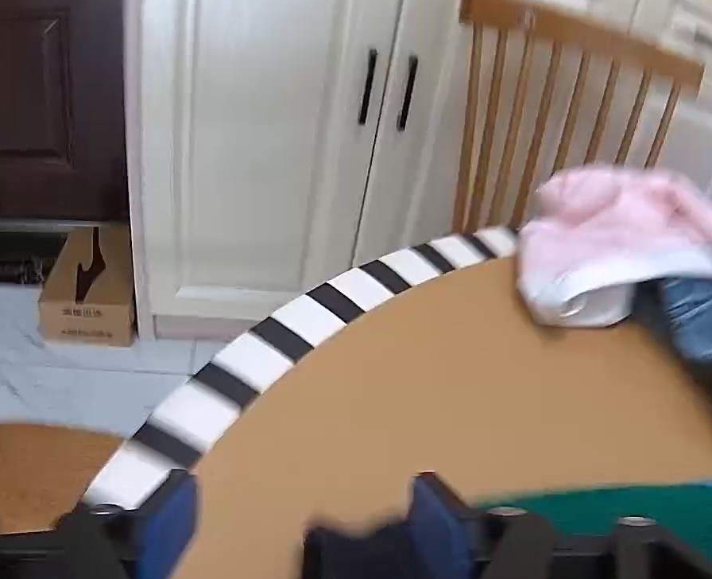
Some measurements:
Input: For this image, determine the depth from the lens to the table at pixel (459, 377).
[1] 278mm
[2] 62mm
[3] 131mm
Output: [1]
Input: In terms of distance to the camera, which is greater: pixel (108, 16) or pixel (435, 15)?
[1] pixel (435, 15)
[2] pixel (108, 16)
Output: [2]
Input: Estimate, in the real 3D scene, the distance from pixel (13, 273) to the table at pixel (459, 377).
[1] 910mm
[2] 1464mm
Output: [2]
